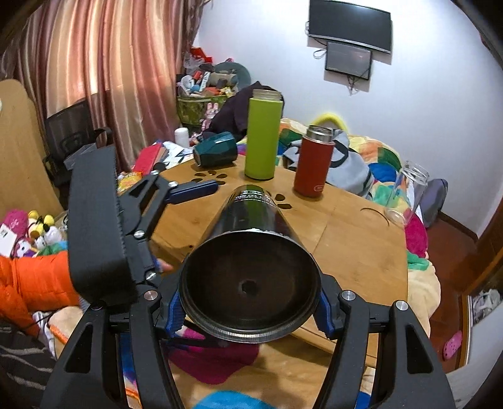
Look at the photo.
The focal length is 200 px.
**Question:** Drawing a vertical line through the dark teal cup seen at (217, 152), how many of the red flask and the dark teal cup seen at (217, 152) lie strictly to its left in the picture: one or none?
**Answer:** None

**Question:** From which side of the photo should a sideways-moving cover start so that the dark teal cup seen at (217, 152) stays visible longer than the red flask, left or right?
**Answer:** Right

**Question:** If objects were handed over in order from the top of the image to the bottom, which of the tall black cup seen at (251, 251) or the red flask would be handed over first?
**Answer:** The red flask

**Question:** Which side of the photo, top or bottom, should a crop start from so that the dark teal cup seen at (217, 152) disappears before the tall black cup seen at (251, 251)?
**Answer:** Top

